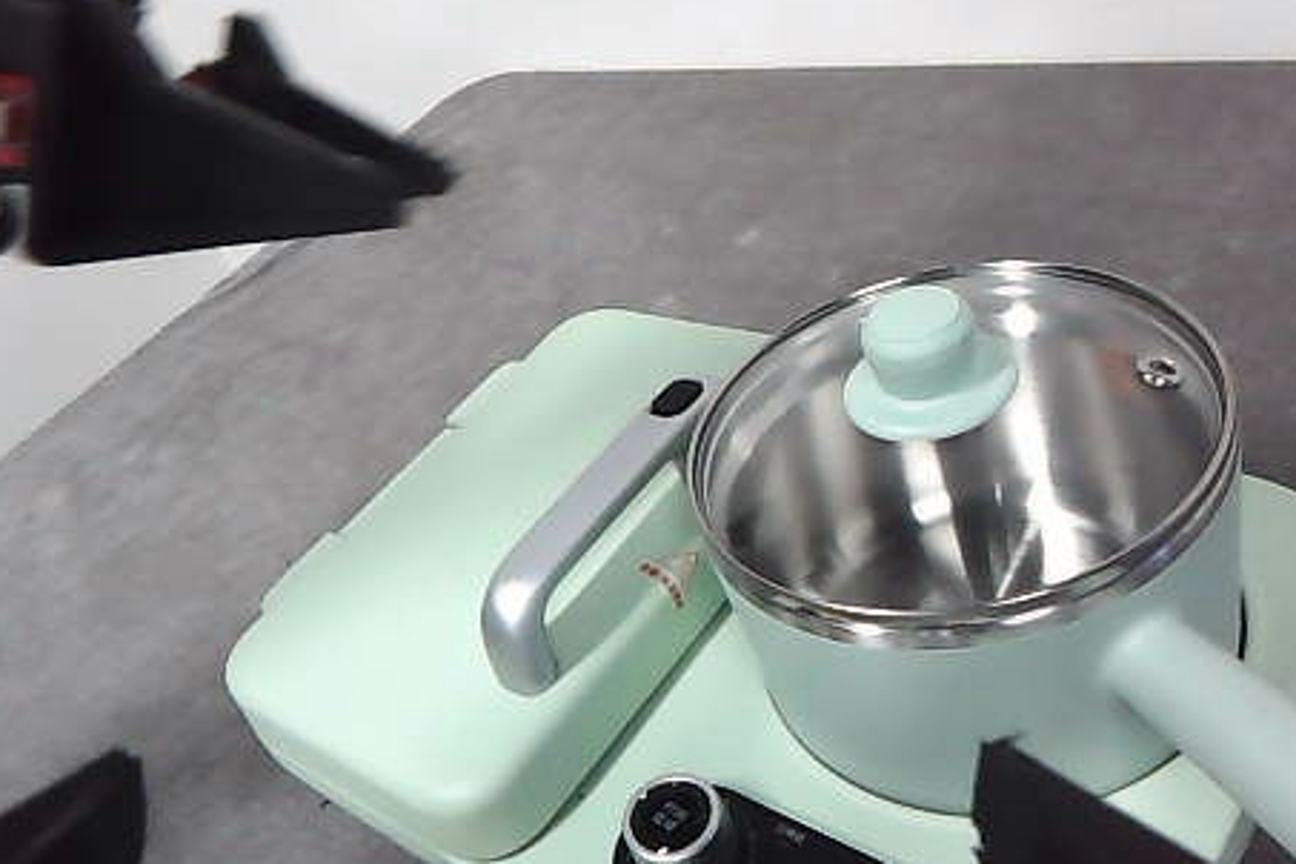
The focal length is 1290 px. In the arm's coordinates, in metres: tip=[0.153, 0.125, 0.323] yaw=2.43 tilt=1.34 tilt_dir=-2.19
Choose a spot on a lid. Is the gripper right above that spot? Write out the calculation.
Lid: at (977, 447)
Going straight down, the gripper lands: below the picture
Gap right in the picture: about 0.070 m
Gap up in the picture: about 0.222 m
Picture right, in the arm's axes = (cos(yaw), sin(yaw)) = (cos(2.43), sin(2.43)) = (-0.757, 0.653)
Picture up, in the arm's axes = (-sin(yaw), cos(yaw)) = (-0.653, -0.757)
Move = gap right * picture right + gap up * picture up = 0.070 * (-0.757, 0.653) + 0.222 * (-0.653, -0.757) = (-0.198, -0.122) m
Goal = tip + move = (0.153, 0.125) + (-0.198, -0.122) = (-0.045, 0.003) m
Distance to move = sqrt((-0.198)^2 + (-0.122)^2) = 0.233 m
Lined up (within 0.02 m)? 0.233 >= 0.02, so no
